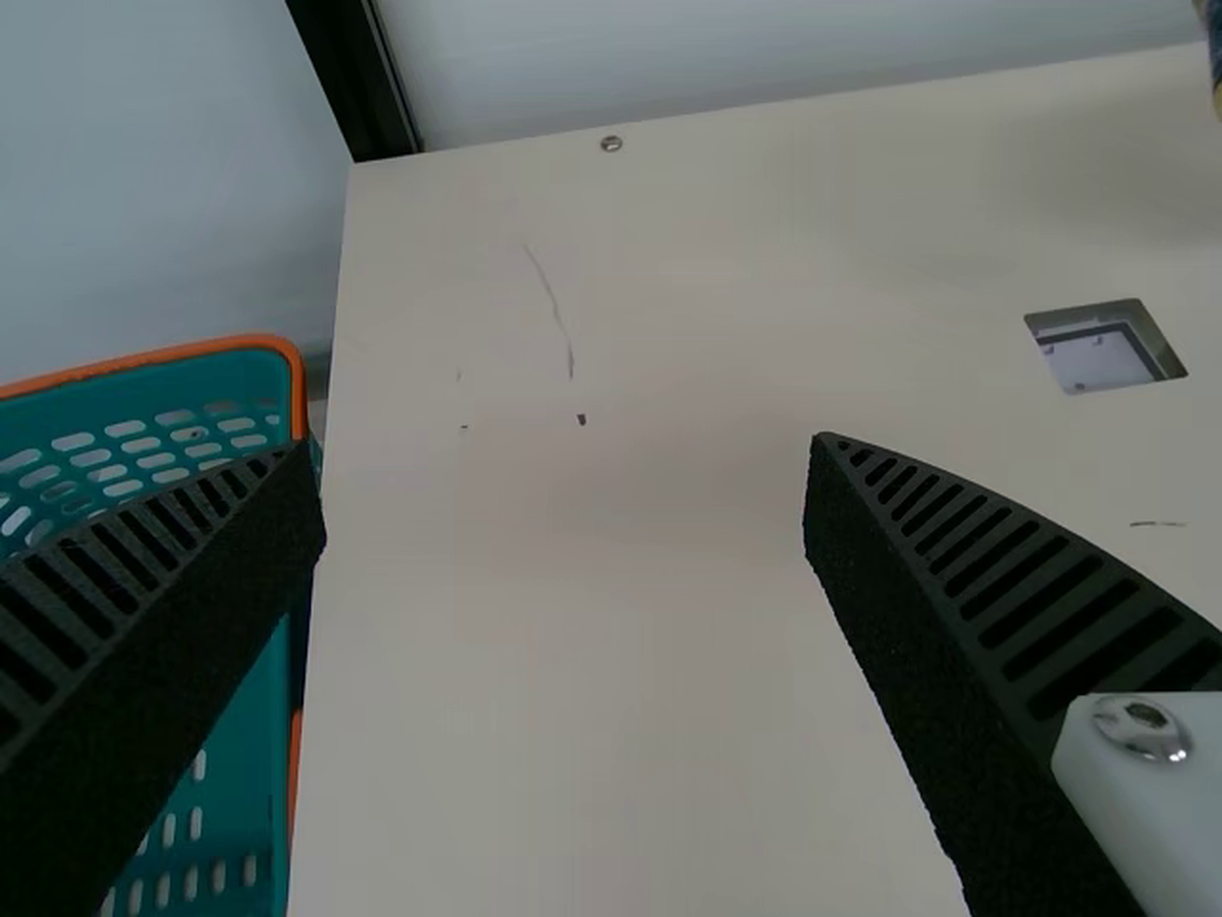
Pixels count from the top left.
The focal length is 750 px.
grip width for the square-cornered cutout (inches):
2.4
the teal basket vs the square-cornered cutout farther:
teal basket
